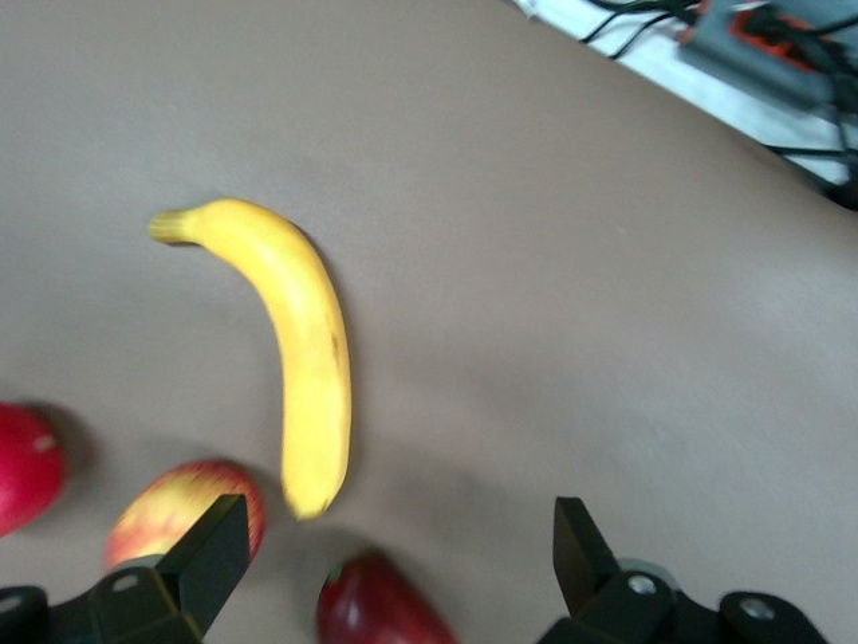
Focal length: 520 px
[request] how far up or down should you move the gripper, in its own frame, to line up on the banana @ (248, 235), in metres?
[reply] up: 0.101 m
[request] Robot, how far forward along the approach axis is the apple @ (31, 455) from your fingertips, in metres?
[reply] 0.097 m
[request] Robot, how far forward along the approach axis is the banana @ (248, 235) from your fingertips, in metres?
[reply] 0.117 m
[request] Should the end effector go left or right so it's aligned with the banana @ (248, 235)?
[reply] left
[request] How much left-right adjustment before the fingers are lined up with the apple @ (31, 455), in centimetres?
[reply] left: 19.5 cm
